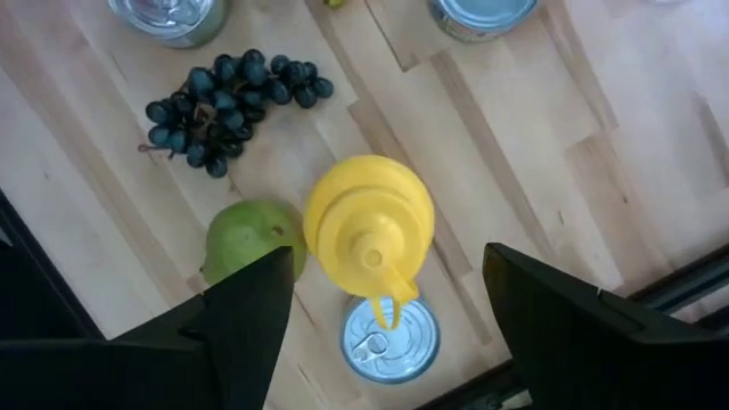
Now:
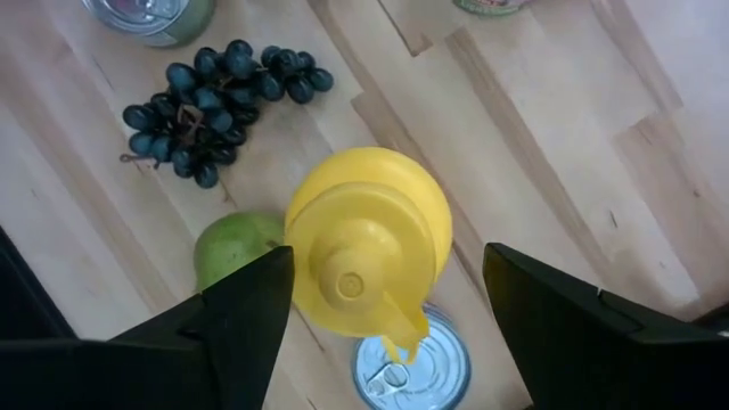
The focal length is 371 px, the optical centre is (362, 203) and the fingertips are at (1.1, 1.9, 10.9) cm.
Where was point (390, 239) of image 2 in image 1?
[396, 229]
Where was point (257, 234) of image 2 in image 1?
[265, 220]
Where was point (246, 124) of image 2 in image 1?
[253, 122]
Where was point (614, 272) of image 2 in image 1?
[559, 262]
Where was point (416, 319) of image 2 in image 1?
[411, 284]
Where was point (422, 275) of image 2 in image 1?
[416, 255]
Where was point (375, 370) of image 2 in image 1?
[360, 339]
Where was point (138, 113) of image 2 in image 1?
[159, 109]
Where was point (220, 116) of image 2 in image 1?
[233, 116]
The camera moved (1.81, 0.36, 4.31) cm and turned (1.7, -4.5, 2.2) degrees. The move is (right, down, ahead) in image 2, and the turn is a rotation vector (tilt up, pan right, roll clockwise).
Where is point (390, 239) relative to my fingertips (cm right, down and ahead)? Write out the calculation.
Match in image 1: (396, 229)
Lens distortion: small
Corrected for the turn = (396, 229) rotated by (-1.7, 4.5, -2.2) degrees = (427, 239)
Parallax in x = 427 - 390 = 37 px
Pixels from centre = 427 - 362 = 65 px
Depth = (focal length * move right - pixels from centre * move ahead) / parallax = (371 * 1.81 - 65 * 4.31) / 37 = (671.51 - 280.15) / 37 = 391.36 / 37 = 10.6 cm
Right of the camera = (x - centre x) * depth / focal length = (390 - 362) * 10.6 / 371 = 0.8 cm
Down from the camera = (y - centre y) * depth / focal length = (239 - 203) * 10.6 / 371 = 1.0 cm
Offset = (right, down, depth) - fingertips = (0.8, 1.0, 10.6) - (1.1, 1.9, 10.9) = (-0.3, -0.9, -0.3) cm
Between the fingers? yes
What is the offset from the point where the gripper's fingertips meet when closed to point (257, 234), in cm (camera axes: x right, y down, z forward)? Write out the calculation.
Match in image 1: (265, 220)
Lens distortion: small
Corrected for the turn = (265, 220) rotated by (-1.7, 4.5, -2.2) degrees = (296, 234)
Parallax in x = 296 - 257 = 39 px
Pixels from centre = 296 - 362 = -66 px
Depth = (focal length * move right - pixels from centre * move ahead) / parallax = (371 * 1.81 - (-66) * 4.31) / 39 = (671.51 - (-284.46)) / 39 = 955.97 / 39 = 24.5 cm
Right of the camera = (x - centre x) * depth / focal length = (257 - 362) * 24.5 / 371 = -6.9 cm
Down from the camera = (y - centre y) * depth / focal length = (234 - 203) * 24.5 / 371 = 2.0 cm
Offset = (right, down, depth) - fingertips = (-6.9, 2.0, 24.5) - (1.1, 1.9, 10.9) = (-8.0, 0.1, 13.6) cm
Between the fingers? no
